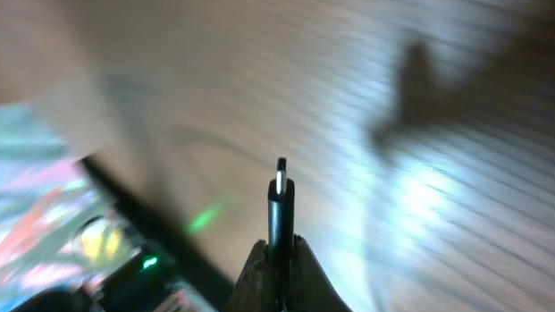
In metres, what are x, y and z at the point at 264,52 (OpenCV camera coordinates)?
(-0.005, -0.040, 0.112)

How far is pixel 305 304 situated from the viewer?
2.41 inches

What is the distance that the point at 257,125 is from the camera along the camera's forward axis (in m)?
0.14

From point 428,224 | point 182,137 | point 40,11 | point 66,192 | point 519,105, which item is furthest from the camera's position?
point 66,192

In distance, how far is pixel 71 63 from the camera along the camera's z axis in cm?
26.1

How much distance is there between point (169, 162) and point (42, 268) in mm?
1007

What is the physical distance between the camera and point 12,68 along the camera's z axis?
1.462ft

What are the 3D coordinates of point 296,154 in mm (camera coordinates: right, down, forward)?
(8, -1, 132)

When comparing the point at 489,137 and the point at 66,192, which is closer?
the point at 489,137

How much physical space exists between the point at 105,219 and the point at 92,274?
267 mm

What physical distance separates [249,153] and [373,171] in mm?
68

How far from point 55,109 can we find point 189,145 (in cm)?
33.4

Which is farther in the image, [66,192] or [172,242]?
[66,192]

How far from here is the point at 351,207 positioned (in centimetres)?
12.7

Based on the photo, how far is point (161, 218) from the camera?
1.123ft

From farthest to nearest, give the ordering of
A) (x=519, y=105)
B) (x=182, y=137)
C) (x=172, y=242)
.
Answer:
1. (x=172, y=242)
2. (x=182, y=137)
3. (x=519, y=105)

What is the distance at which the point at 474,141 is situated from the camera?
0.267 ft

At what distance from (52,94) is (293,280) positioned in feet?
1.44

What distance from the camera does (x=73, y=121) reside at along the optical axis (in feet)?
1.23

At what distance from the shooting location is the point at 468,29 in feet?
0.23

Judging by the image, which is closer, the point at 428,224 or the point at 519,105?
the point at 519,105

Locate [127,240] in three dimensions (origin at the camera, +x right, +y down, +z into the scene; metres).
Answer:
(-0.195, 0.110, 0.371)

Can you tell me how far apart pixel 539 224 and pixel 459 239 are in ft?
0.08
